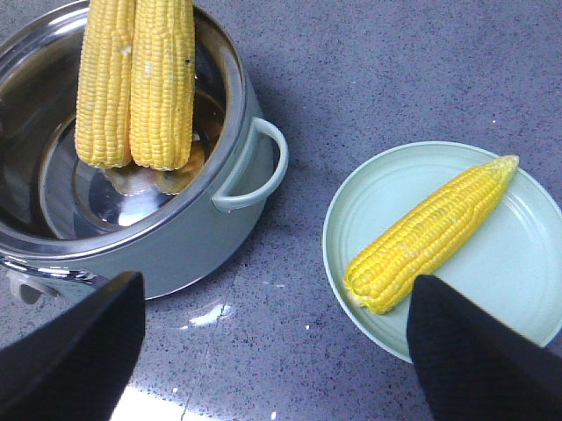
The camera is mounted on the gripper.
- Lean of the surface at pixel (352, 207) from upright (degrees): 64°
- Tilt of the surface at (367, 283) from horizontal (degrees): 16°
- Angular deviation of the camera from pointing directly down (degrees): 25°
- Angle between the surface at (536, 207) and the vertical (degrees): 63°
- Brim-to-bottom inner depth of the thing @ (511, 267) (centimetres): 1.9 cm
